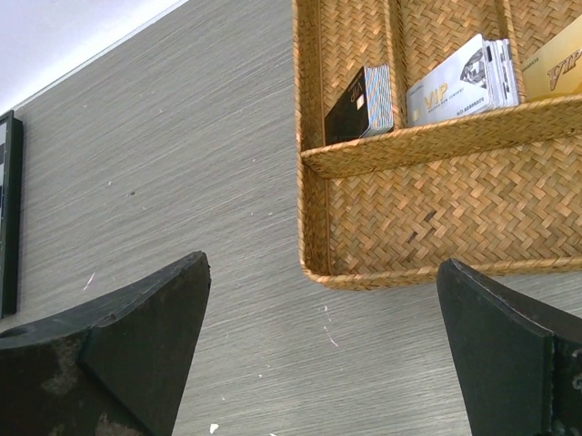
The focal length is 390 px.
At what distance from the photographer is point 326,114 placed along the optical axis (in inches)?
14.91

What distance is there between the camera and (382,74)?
29.4 centimetres

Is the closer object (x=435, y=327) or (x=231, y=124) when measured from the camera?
(x=435, y=327)

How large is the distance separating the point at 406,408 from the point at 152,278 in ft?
0.81

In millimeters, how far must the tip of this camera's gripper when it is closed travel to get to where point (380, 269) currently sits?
184

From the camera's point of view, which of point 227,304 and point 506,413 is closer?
point 506,413

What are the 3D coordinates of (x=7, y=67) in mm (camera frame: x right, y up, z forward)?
(-419, 224, 627)

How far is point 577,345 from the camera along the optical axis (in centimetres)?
6.2

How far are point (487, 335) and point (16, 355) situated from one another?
9.9 cm

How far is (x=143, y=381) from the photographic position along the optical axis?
10.1cm

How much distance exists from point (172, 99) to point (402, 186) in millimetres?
316

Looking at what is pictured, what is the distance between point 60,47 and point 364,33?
18.35 inches

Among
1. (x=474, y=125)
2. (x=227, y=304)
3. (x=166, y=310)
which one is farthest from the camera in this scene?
(x=227, y=304)

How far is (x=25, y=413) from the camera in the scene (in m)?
0.07

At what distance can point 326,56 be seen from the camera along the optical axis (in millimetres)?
401

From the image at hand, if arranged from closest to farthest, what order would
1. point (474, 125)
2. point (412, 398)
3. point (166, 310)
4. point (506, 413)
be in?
1. point (506, 413)
2. point (166, 310)
3. point (474, 125)
4. point (412, 398)

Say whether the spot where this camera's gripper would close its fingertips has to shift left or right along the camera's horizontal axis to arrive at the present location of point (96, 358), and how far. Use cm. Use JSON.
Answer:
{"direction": "left", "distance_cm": 5.0}

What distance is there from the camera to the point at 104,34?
1.922 ft

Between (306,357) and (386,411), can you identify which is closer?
(386,411)

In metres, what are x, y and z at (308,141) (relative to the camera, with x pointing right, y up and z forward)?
(0.016, 0.066, 0.336)

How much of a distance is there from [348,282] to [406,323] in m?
0.07

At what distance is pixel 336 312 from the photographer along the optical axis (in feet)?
1.10

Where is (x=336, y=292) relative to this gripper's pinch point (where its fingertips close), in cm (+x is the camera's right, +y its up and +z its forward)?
(2.7, -4.8, 19.0)

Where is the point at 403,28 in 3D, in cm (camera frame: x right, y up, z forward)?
(10.7, 18.0, 36.3)

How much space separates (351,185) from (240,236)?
0.12 metres

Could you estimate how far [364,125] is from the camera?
29.1 cm

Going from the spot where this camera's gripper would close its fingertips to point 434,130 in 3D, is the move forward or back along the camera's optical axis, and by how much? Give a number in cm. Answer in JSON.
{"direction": "forward", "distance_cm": 12.0}
